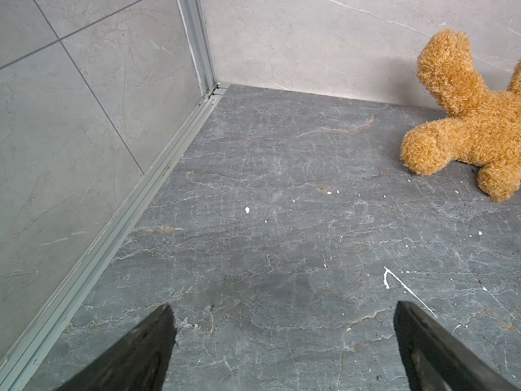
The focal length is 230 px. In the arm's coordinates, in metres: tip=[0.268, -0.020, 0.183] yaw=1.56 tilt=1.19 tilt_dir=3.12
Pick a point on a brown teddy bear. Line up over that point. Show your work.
Brown teddy bear: at (488, 134)
Spot straight below the gripper: (284, 367)
Error right in the image: about 0.308 m
Error up in the image: about 0.262 m
Image right, in the arm's axes = (cos(yaw), sin(yaw)) = (cos(1.56), sin(1.56)) = (0.011, 1.000)
Image up, in the arm's axes = (-sin(yaw), cos(yaw)) = (-1.000, 0.011)
Move = error right * image right + error up * image up = 0.308 * (0.011, 1.000) + 0.262 * (-1.000, 0.011) = (-0.259, 0.311) m
New position = tip + move = (0.268, -0.020) + (-0.259, 0.311) = (0.009, 0.291) m
Distance to move = sqrt((-0.259)^2 + 0.311^2) = 0.405 m
Lined up to begin with (within 0.02 m)? 0.405 >= 0.02, so no
